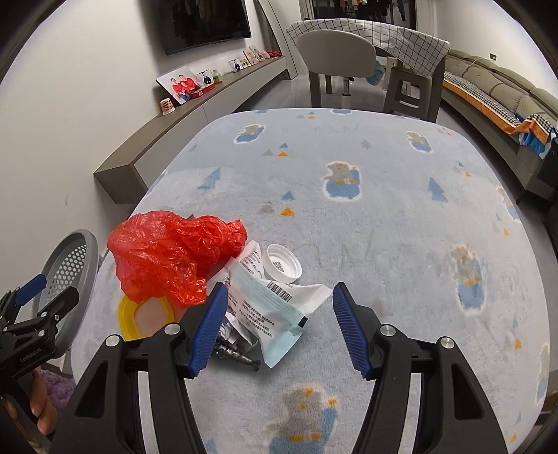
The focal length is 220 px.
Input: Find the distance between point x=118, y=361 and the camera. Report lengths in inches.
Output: Around 2.0 inches
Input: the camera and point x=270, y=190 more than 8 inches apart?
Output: Yep
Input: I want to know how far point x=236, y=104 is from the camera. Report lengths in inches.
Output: Around 47.9 inches
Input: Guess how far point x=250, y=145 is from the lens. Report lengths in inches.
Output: Around 14.6 inches
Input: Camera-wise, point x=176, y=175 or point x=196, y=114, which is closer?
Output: Point x=176, y=175
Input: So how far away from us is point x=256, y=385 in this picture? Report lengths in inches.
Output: Around 5.9 inches
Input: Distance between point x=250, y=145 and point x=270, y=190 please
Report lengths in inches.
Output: Around 5.7 inches
